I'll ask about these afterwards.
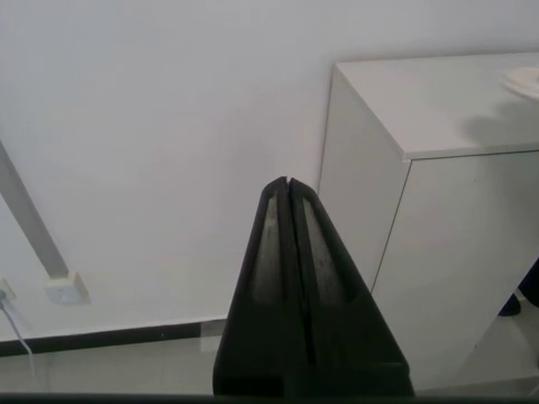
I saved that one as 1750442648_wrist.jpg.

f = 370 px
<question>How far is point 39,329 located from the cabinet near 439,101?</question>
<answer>About 1013 millimeters apart.</answer>
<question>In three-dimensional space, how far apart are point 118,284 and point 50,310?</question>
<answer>Straight line: 193 millimeters.</answer>
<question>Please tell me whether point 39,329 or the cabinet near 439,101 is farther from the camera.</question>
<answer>Point 39,329, I'd say.</answer>
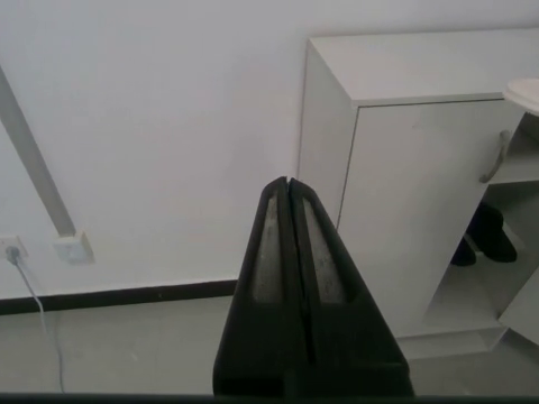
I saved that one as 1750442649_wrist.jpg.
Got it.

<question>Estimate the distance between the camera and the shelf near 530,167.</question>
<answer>It's 710 millimeters away.</answer>
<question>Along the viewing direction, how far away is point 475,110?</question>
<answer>Looks like 480 millimeters.</answer>
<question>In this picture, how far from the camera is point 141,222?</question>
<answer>Roughly 887 millimeters from the viewpoint.</answer>
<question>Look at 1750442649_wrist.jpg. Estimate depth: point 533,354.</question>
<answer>It's about 1019 millimeters away.</answer>
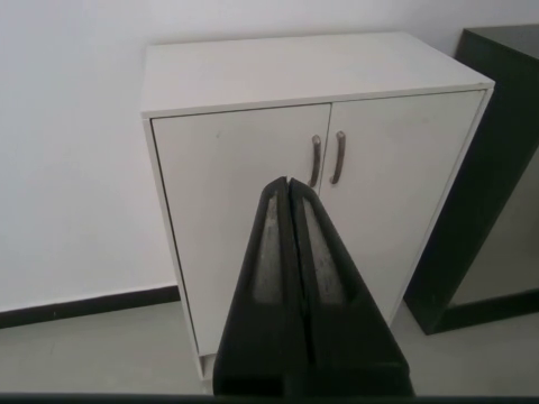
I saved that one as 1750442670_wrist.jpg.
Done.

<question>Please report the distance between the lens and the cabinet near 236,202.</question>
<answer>549 millimeters from the camera.</answer>
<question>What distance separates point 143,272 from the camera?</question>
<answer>Estimated at 1001 millimeters.</answer>
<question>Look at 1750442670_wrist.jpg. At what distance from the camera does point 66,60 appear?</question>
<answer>Its depth is about 634 millimeters.</answer>
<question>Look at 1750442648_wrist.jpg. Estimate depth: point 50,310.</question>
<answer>I'd estimate 866 millimeters.</answer>
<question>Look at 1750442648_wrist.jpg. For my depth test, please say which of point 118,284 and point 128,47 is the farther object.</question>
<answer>Point 118,284 is further.</answer>
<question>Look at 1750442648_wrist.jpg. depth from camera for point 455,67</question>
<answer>Its depth is about 535 millimeters.</answer>
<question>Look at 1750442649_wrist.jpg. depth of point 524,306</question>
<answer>859 millimeters or so.</answer>
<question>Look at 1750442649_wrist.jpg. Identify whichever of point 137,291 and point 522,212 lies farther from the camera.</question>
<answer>Point 137,291 is more distant.</answer>
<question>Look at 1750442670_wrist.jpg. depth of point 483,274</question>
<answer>About 893 millimeters from the camera.</answer>
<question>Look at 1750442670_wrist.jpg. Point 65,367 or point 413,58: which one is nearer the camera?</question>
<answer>Should be point 413,58.</answer>
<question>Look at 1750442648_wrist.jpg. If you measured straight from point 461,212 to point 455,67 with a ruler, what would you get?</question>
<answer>I get 242 millimeters.</answer>
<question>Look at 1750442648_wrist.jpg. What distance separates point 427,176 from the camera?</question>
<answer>Somewhere near 372 millimeters.</answer>
